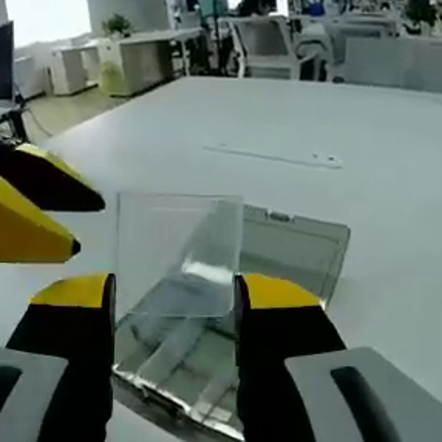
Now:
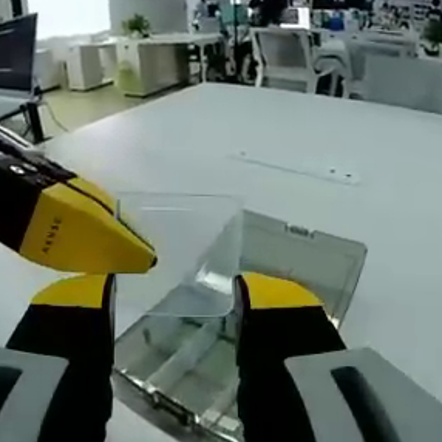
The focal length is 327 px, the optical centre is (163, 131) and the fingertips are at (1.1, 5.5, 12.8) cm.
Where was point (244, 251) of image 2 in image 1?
[227, 240]
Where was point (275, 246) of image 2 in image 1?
[256, 234]
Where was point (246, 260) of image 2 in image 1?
[228, 249]
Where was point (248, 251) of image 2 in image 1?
[229, 240]
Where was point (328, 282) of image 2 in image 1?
[311, 265]
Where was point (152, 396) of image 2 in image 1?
[140, 390]
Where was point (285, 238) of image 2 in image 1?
[265, 225]
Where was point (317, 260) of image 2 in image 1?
[299, 245]
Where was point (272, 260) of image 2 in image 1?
[254, 248]
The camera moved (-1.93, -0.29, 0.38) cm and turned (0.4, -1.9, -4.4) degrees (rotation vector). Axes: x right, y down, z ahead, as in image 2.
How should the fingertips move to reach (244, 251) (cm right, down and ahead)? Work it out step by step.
Same point in image 1: (227, 240)
Lens distortion: too large to triangulate
Depth ≈ 33.8 cm
Right of the camera ≈ 9.1 cm
Down from the camera ≈ 13.3 cm
Offset = (right, down, depth) - fingertips = (9.1, 13.3, 33.8) - (1.1, 5.5, 12.8) = (8.0, 7.8, 21.0) cm
Between the fingers? no
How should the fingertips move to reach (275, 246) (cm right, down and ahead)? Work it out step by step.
Same point in image 1: (256, 234)
Lens distortion: too large to triangulate
Depth ≈ 32.9 cm
Right of the camera ≈ 12.4 cm
Down from the camera ≈ 12.7 cm
Offset = (right, down, depth) - fingertips = (12.4, 12.7, 32.9) - (1.1, 5.5, 12.8) = (11.3, 7.2, 20.1) cm
Between the fingers? no
